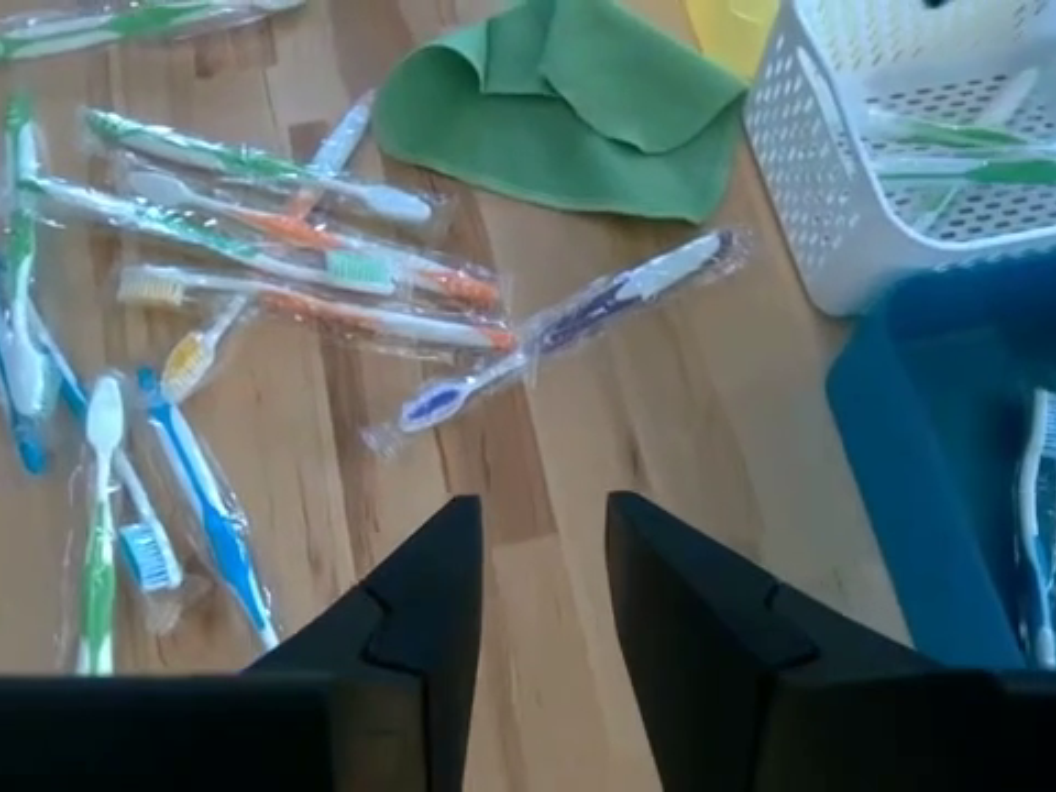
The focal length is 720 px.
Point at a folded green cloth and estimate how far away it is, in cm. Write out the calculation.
Position in the image: (562, 100)
Endpoints: (405, 58), (735, 144)
Size in pixels = sqrt((735 - 405)**2 + (144 - 58)**2) = 341 px
Actual size ~ 16.8 cm
Distance from the camera = focal length * actual size / size in pixels = 720 * 16.8 / 341 = 35.5 cm
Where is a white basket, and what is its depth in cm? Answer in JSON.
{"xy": [870, 221], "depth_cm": 26.6}
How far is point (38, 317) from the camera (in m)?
0.321
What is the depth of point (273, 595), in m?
0.292
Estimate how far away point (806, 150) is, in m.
0.301
